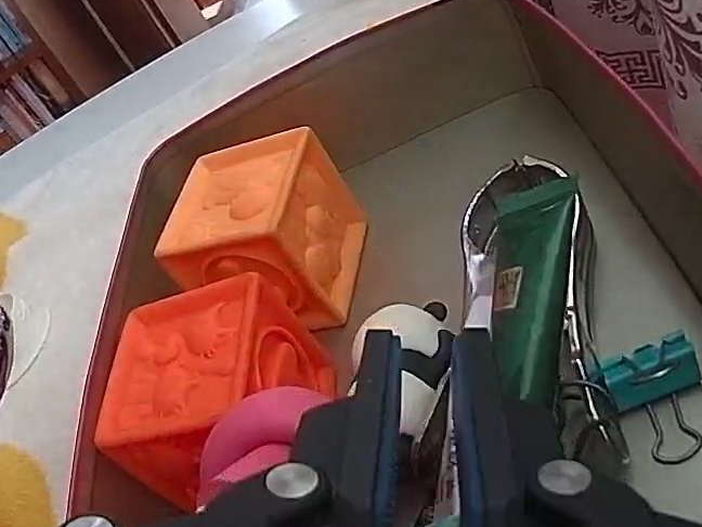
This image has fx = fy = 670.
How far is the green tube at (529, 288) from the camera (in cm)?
15.8
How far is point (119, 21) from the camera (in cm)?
153.0
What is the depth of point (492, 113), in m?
0.295
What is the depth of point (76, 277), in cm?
34.9
